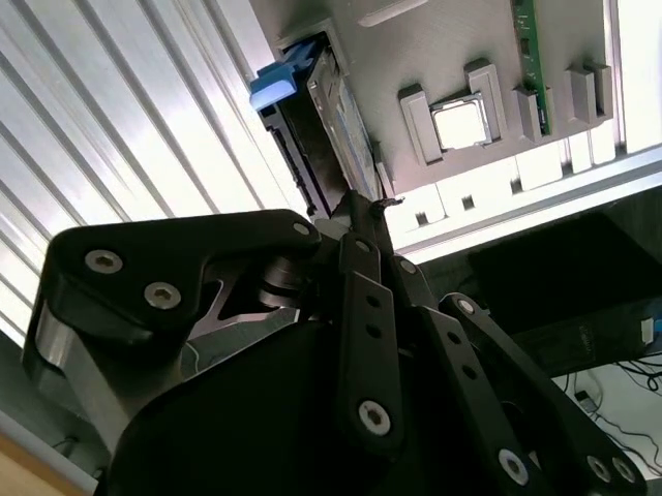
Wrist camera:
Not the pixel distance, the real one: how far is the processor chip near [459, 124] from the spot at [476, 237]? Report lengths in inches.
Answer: 4.3 inches.
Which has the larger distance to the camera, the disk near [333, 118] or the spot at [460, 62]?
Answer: The spot at [460, 62].
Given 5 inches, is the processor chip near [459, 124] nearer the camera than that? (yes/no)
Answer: No.
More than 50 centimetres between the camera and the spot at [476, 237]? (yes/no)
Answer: No.
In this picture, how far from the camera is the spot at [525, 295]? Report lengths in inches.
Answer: 44.2 inches.
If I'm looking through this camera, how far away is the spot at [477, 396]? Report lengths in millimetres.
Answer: 77 millimetres.
